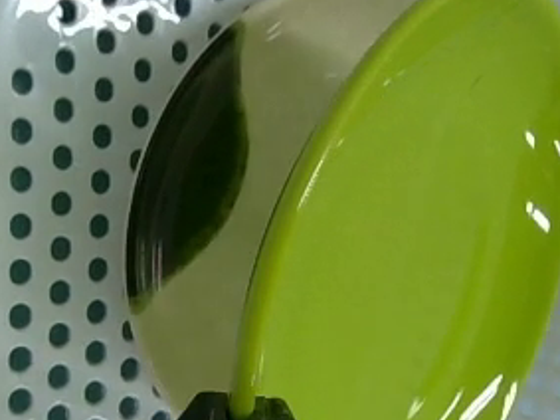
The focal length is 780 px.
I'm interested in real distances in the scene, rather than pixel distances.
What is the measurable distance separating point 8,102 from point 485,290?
0.138m

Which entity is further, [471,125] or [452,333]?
[452,333]

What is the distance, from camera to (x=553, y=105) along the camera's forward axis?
8.28 inches

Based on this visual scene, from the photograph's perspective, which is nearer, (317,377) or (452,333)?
(317,377)

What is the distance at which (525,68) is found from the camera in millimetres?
196

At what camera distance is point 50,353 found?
0.668 feet

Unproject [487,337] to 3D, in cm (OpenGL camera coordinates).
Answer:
(6.1, -3.8, -22.6)

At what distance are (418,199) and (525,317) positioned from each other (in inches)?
2.69

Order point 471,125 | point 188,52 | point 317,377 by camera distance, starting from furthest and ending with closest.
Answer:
point 188,52 → point 471,125 → point 317,377

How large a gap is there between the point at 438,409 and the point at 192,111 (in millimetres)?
107

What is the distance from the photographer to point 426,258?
199 millimetres

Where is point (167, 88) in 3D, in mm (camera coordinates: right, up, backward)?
(-30, 32, -213)

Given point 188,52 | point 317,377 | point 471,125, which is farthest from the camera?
point 188,52

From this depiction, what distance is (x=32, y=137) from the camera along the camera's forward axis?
0.640ft

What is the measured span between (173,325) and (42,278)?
0.121 feet

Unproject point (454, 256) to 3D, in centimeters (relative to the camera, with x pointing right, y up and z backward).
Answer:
(4.7, -1.3, -20.9)

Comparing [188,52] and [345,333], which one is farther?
[188,52]

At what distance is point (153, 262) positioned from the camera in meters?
0.190

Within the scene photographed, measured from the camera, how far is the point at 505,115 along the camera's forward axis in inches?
7.94

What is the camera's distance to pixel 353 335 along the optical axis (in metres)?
0.182

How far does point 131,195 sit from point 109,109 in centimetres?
2.3

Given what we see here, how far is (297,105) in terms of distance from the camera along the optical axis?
20.4 centimetres

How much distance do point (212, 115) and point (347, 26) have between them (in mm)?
46
